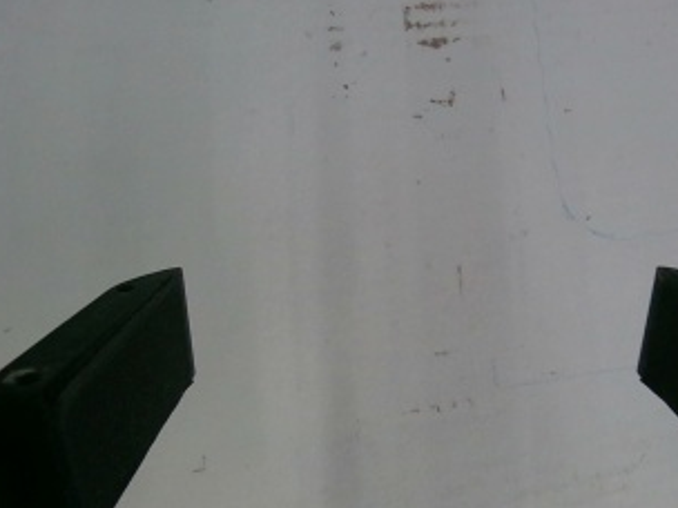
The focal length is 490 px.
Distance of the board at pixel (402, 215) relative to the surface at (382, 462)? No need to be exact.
It's about 0.13 metres.
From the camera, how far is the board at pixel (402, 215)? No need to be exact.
I'd say 0.25 metres.
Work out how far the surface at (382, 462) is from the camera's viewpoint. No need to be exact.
It's about 0.24 metres away.
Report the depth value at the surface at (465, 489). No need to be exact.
The surface at (465, 489) sits about 0.24 metres away.
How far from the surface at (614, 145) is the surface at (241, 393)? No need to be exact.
Just about 0.25 metres.
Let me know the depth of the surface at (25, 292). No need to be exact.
Roughly 0.24 metres.
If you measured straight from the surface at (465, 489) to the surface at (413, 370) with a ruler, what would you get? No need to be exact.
Straight line: 0.07 metres.
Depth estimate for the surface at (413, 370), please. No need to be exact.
The camera is 0.25 metres from the surface at (413, 370).
